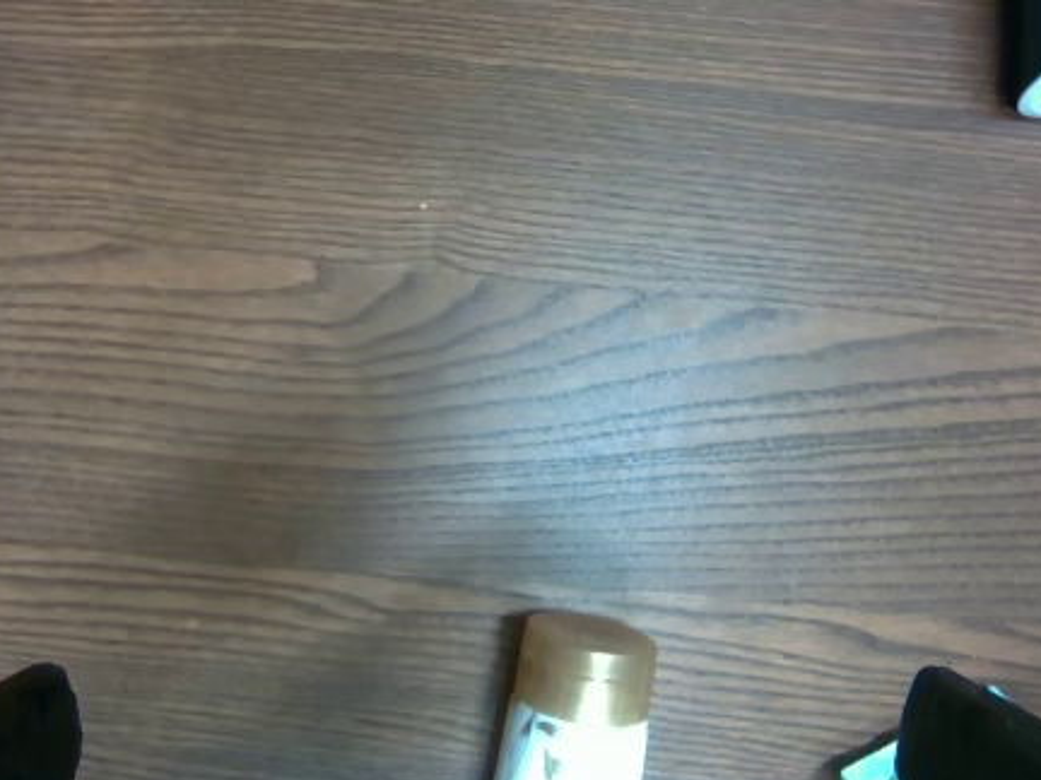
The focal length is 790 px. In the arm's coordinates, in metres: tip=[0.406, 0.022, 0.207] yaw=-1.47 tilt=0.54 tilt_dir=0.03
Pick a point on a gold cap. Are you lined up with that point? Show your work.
Gold cap: at (584, 660)
Going straight down, the gripper lands at: (451, 567)
Error right in the image ≈ 0.045 m
Error up in the image ≈ -0.027 m
Image right, in the arm's axes = (cos(yaw), sin(yaw)) = (cos(-1.47), sin(-1.47)) = (0.101, -0.995)
Image up, in the arm's axes = (-sin(yaw), cos(yaw)) = (0.995, 0.101)
Move = error right × image right + error up × image up = 0.045 × (0.101, -0.995) + (-0.027) × (0.995, 0.101) = (-0.022, -0.048) m
Target = tip + move = (0.406, 0.022) + (-0.022, -0.048) = (0.384, -0.026) m
Distance to move = √((-0.022)² + (-0.048)²) = 0.053 m
Lined up (within 0.02 m)? 0.053 ≥ 0.02, so no
